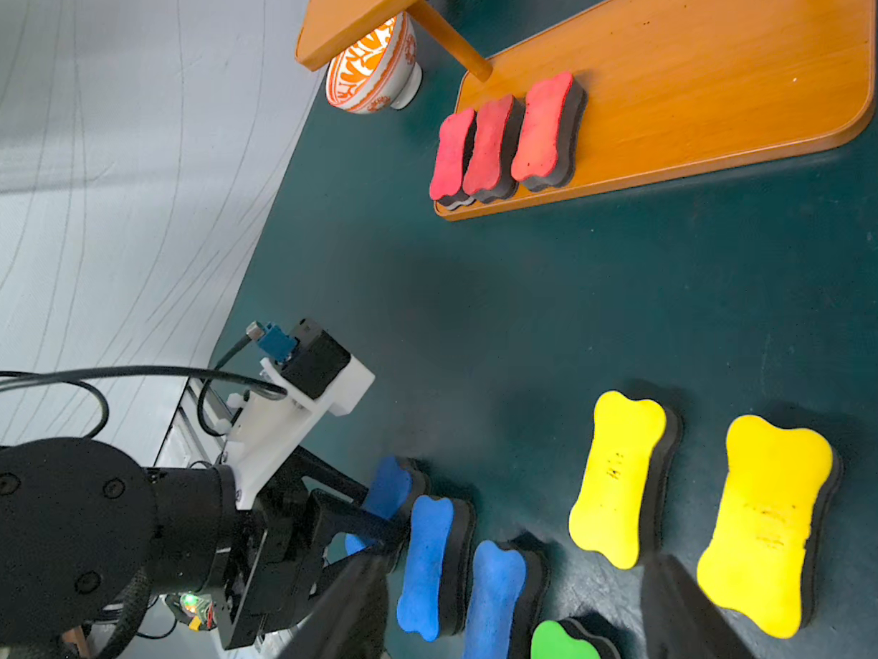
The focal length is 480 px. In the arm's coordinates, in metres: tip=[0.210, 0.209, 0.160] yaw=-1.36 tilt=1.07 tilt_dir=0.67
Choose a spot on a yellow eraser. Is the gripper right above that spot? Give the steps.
Yellow eraser: at (755, 563)
Spot straight below the gripper: (722, 583)
Offset right in the picture ≈ 0.013 m
Offset up in the picture ≈ 0.006 m
Picture right, in the arm's axes = (cos(yaw), sin(yaw)) = (cos(-1.36), sin(-1.36)) = (0.209, -0.978)
Picture up, in the arm's axes = (-sin(yaw), cos(yaw)) = (0.978, 0.209)
Move = offset right * picture right + offset up * picture up = 0.013 * (0.209, -0.978) + 0.006 * (0.978, 0.209) = (0.009, -0.011) m
Goal = tip + move = (0.210, 0.209) + (0.009, -0.011) = (0.219, 0.198) m
Length of the move = sqrt(0.009^2 + (-0.011)^2) = 0.014 m
Lined up (within 0.02 m)? 0.014 < 0.02, so yes
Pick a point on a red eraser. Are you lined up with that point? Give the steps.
Red eraser: at (454, 133)
Spot straight below the gripper: (722, 583)
Offset right in the picture ≈ -0.138 m
Offset up in the picture ≈ 0.284 m
Picture right, in the arm's axes = (cos(yaw), sin(yaw)) = (cos(-1.36), sin(-1.36)) = (0.209, -0.978)
Picture up, in the arm's axes = (-sin(yaw), cos(yaw)) = (0.978, 0.209)
Move = offset right * picture right + offset up * picture up = -0.138 * (0.209, -0.978) + 0.284 * (0.978, 0.209) = (0.249, 0.194) m
Goal = tip + move = (0.210, 0.209) + (0.249, 0.194) = (0.459, 0.403) m
Length of the move = sqrt(0.249^2 + 0.194^2) = 0.316 m
Lined up (within 0.02 m)? 0.316 >= 0.02, so no
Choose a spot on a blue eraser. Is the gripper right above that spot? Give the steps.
Blue eraser: at (507, 569)
Spot straight below the gripper: (722, 583)
Offset right in the picture ≈ -0.104 m
Offset up in the picture ≈ 0.004 m
Picture right, in the arm's axes = (cos(yaw), sin(yaw)) = (cos(-1.36), sin(-1.36)) = (0.209, -0.978)
Picture up, in the arm's axes = (-sin(yaw), cos(yaw)) = (0.978, 0.209)
Move = offset right * picture right + offset up * picture up = -0.104 * (0.209, -0.978) + 0.004 * (0.978, 0.209) = (-0.018, 0.103) m
Goal = tip + move = (0.210, 0.209) + (-0.018, 0.103) = (0.192, 0.312) m
Length of the move = sqrt((-0.018)^2 + 0.103^2) = 0.105 m
Lined up (within 0.02 m)? 0.105 >= 0.02, so no
